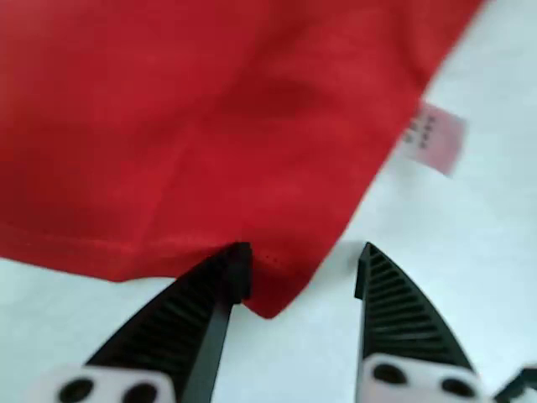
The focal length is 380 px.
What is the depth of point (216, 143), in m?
0.114
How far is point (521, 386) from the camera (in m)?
0.155
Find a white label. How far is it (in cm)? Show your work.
Pixel: (435, 139)
Endpoints: (409, 125), (461, 150)
Size in the image = √((461 − 409)² + (150 − 125)²) = 58 px
Actual size ≈ 1.8 cm
Distance from the camera = focal length × actual size / size in the image = 380 × 1.8 / 58 = 11.8 cm
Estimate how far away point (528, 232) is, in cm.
12.6
